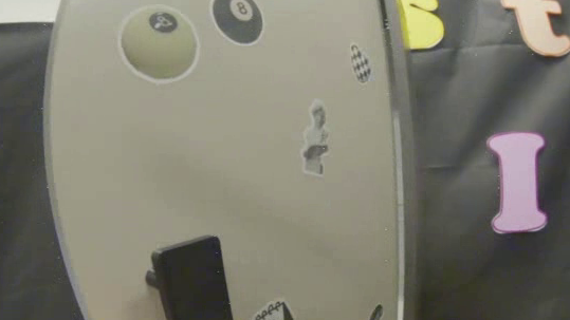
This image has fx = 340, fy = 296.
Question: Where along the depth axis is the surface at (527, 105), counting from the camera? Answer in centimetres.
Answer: Its depth is about 80 centimeters.

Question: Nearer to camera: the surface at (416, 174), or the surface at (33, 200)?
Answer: The surface at (416, 174) is nearer the lens.

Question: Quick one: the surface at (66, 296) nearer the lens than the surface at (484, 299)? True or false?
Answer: false

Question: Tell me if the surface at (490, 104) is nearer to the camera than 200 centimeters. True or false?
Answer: true

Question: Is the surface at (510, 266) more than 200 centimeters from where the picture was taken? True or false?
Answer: false

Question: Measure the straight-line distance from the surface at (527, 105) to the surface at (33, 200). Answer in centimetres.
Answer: Roughly 173 centimeters in a straight line.

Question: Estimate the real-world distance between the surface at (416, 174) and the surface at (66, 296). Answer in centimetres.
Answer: Close to 133 centimeters.

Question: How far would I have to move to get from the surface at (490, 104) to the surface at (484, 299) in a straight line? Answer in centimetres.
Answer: My estimate is 69 centimeters.

